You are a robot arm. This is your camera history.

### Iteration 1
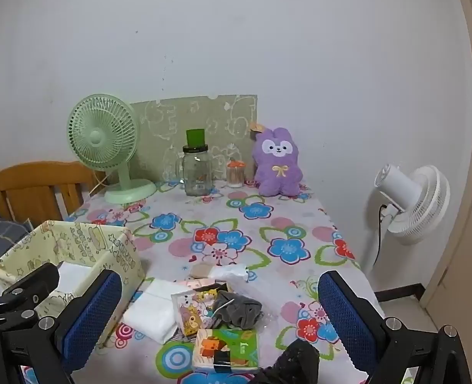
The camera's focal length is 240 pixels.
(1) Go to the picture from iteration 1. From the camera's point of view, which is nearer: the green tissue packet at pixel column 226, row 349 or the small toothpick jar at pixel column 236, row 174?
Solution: The green tissue packet

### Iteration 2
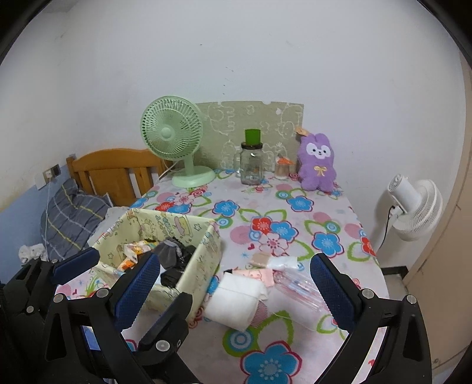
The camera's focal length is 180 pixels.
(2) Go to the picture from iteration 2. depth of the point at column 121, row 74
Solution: 0.593m
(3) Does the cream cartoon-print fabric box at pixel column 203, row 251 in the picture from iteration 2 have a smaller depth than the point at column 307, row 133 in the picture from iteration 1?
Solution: Yes
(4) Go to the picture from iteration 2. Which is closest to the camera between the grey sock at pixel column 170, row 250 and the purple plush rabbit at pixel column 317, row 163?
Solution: The grey sock
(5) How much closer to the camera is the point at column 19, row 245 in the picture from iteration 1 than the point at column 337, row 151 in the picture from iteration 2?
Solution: 0.373m
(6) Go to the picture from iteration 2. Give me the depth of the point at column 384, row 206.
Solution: 0.685m
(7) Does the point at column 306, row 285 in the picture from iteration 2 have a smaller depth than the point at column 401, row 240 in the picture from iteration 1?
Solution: Yes
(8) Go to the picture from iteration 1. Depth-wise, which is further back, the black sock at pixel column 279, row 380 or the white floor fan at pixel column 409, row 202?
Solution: The white floor fan
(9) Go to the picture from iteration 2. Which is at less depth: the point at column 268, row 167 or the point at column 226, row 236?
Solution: The point at column 226, row 236
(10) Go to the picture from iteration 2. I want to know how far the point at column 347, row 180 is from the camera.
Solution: 0.677m
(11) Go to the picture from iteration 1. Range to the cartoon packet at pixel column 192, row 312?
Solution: 0.246m
